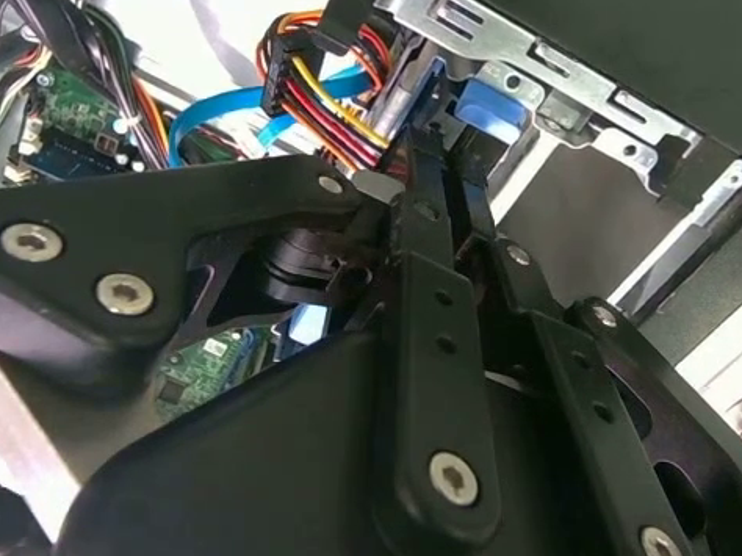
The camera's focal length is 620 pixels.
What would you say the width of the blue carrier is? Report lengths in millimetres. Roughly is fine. 11 mm
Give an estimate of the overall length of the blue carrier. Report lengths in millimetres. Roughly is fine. 18 mm
